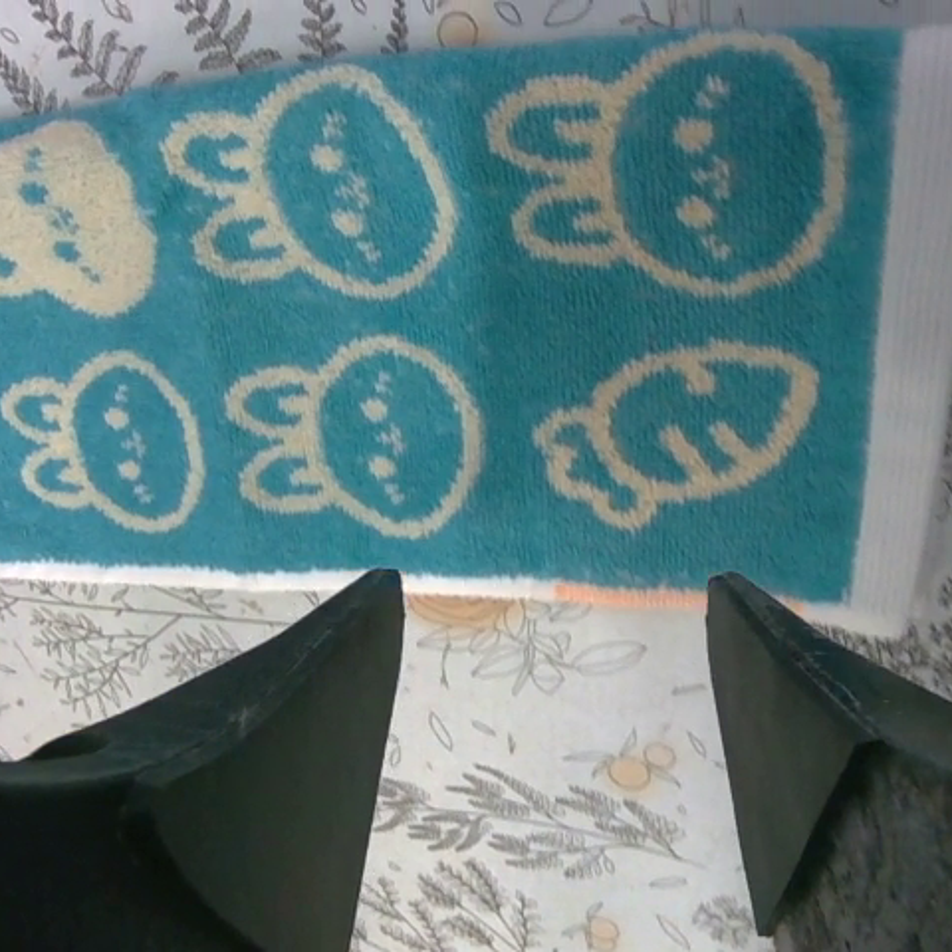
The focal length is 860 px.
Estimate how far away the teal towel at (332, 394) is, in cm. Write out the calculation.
Real size ≈ 12.8 cm
Endpoints: (323, 582), (348, 61)
Size in the image = √((348 − 323)² + (582 − 61)²) = 522 px
Depth = focal length × real size / size in the image = 860 × 12.8 / 522 = 21.1 cm
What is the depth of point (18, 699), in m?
0.293
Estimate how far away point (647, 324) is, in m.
0.187
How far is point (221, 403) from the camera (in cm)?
22.3
